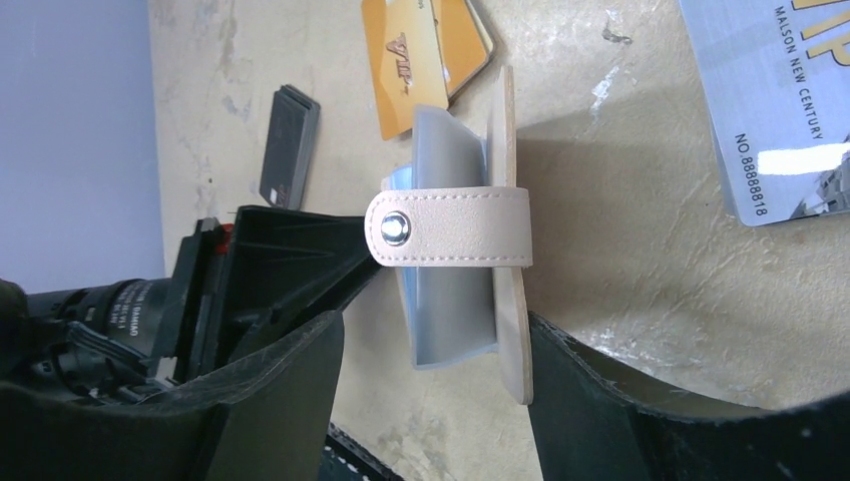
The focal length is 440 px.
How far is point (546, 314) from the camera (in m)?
0.198
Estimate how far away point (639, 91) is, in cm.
16.1
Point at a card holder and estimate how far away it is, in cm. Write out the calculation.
Position in the image: (447, 214)
Edges: (367, 242), (530, 234)
Apparent size = sqrt((530 - 367)^2 + (242 - 234)^2) = 163 px
Physical size: about 4.4 cm
Distance from the camera = focal length * physical size / apparent size = 440 * 4.4 / 163 = 11.9 cm
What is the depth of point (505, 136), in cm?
11.9
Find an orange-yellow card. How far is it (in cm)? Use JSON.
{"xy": [402, 45], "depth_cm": 23.3}
